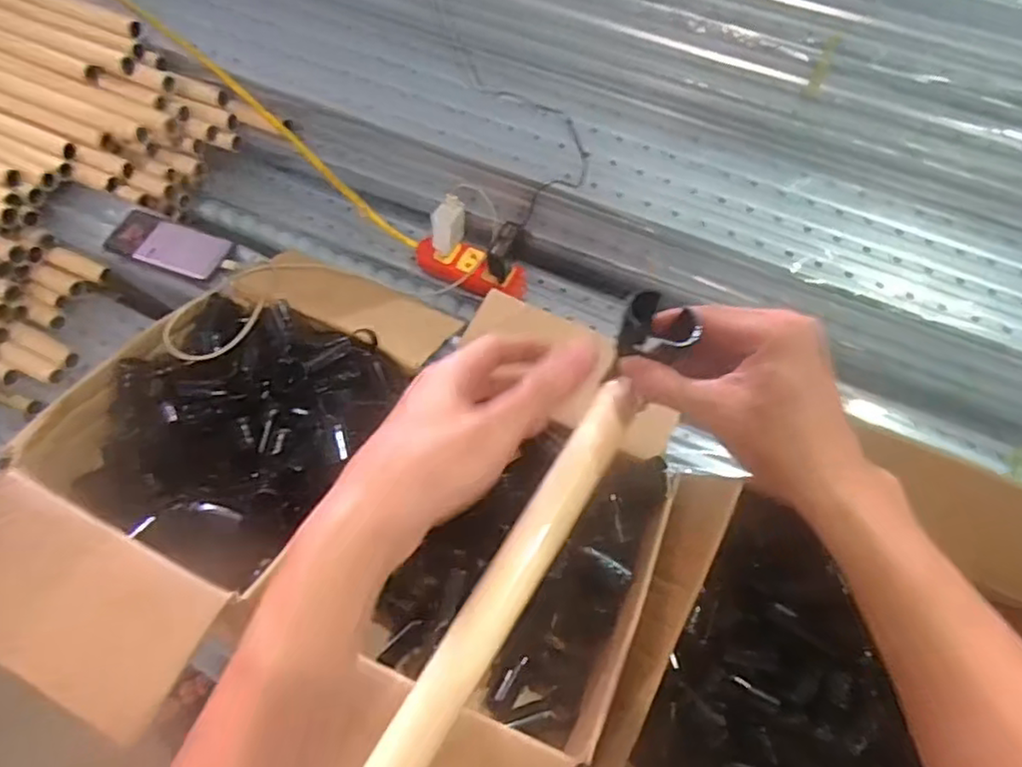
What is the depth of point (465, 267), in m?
0.924
